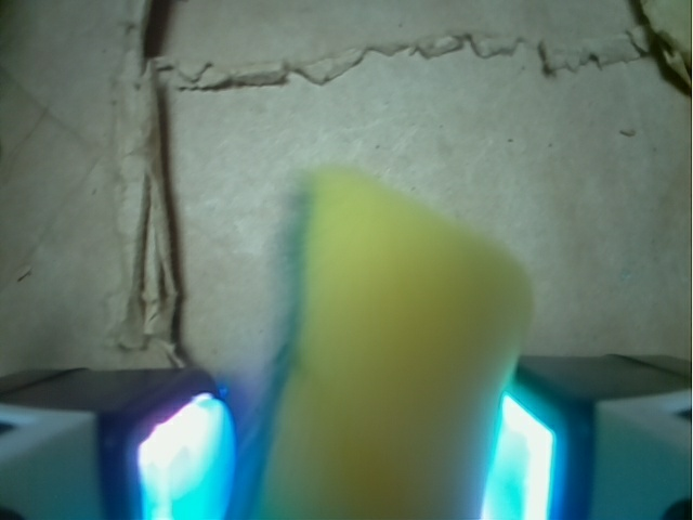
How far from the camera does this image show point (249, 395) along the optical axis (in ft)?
0.205

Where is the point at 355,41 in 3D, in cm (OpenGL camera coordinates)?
(0.5, 4.5, -6.9)

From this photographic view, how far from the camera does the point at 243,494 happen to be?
2.41 inches

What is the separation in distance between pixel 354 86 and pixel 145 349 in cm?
6.4

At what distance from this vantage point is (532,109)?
6.6 cm

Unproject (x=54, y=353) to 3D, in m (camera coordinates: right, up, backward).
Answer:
(-0.054, -0.018, -0.067)

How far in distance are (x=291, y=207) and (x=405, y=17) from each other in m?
0.045

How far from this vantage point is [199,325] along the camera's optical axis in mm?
66

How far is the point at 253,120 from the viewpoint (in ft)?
0.227

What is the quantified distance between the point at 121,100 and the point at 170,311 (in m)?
0.044

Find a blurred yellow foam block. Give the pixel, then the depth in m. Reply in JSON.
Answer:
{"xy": [396, 379], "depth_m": 0.061}

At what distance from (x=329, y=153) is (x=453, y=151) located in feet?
0.076

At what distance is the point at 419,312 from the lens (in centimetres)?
6.1

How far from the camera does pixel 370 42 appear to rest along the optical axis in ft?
0.227

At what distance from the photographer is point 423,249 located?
6.2 cm
